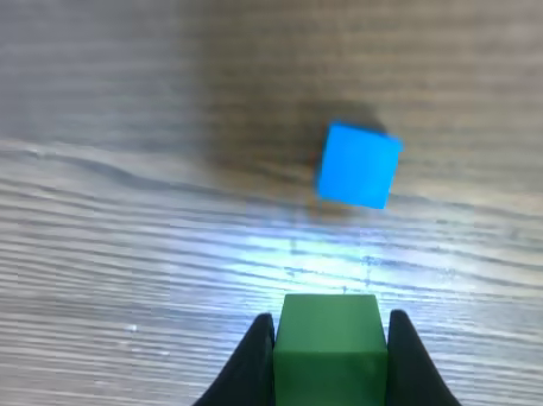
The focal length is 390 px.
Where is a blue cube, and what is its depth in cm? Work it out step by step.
Position in the image: (359, 165)
Edge pixels: (350, 203), (366, 128)
Size in pixels = √((366 - 350)² + (203 - 128)²) = 77 px
Actual size ≈ 2.8 cm
Distance from the camera = focal length · actual size / size in pixels = 390 · 2.8 / 77 = 14.2 cm
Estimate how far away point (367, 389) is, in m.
0.086
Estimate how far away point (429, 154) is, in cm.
16.5
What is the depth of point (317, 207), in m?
0.171
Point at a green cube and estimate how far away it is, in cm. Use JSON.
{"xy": [330, 344], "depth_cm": 8.5}
